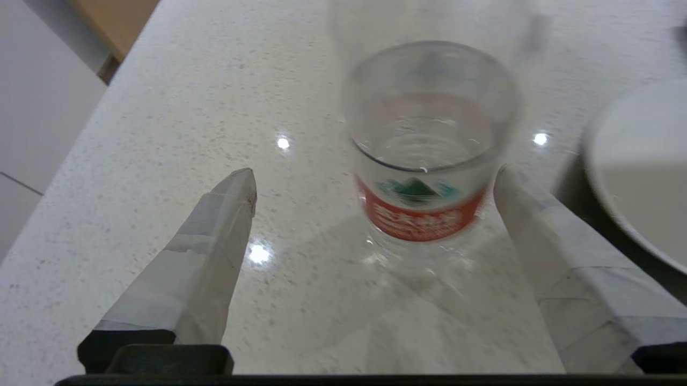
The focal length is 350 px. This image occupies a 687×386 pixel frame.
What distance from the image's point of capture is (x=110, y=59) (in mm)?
1557

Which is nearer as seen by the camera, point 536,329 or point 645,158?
point 645,158

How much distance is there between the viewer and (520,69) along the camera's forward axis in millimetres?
286

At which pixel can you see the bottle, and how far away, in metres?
[424, 160], 0.116 metres

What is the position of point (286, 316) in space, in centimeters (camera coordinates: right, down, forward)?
(-3.5, 7.2, 21.6)

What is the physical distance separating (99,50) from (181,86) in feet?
5.140

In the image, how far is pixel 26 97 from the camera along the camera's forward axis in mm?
1116

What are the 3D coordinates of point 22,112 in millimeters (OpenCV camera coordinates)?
(-1024, -278, 1105)

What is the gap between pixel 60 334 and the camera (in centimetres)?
23.1

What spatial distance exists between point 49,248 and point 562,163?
0.383m

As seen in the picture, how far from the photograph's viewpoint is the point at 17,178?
108.6cm

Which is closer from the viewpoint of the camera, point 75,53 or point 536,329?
point 536,329

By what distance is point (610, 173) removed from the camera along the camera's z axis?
13.5 cm

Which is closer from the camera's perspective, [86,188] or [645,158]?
[645,158]

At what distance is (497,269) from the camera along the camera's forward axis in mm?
210

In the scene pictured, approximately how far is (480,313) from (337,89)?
21.5 cm

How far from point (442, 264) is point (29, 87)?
4.830 feet

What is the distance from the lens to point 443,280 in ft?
0.696
